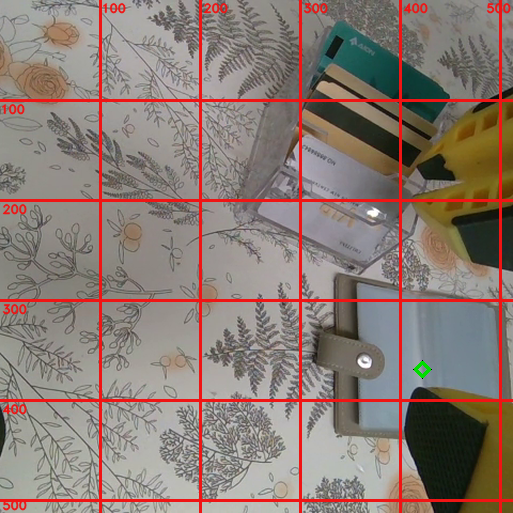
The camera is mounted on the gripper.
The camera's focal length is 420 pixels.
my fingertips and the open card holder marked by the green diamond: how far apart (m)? 0.251 m
